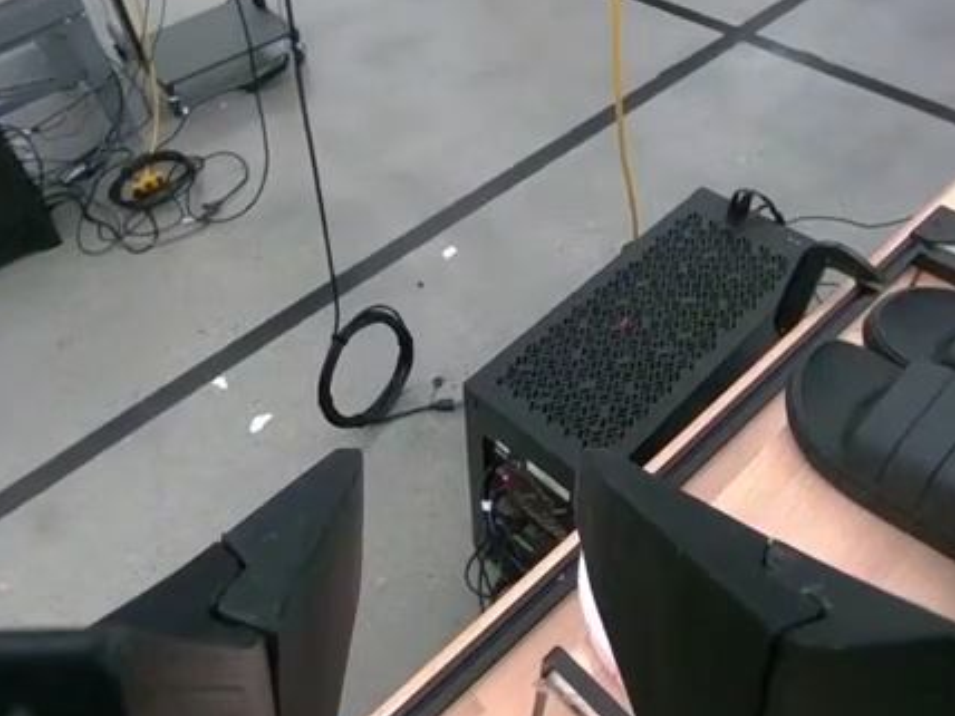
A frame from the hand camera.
Query: How far off are the gripper fingertips from the black slide at <913, 433>? A rough figure will do.
Result: About 403 mm
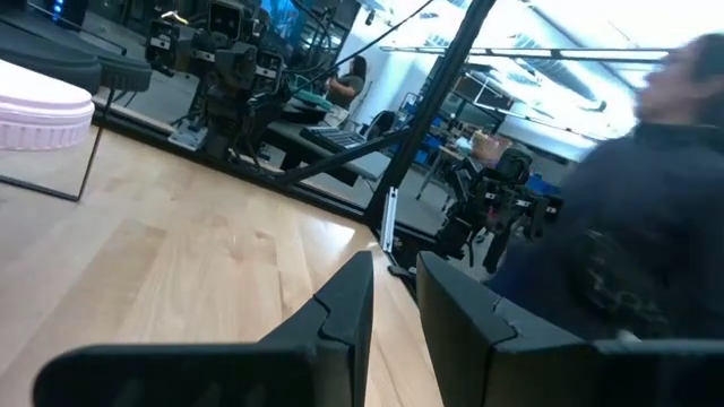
Query: How far off are the gripper fingertips from the light pink slide? A rough figure will do.
Result: About 178 mm
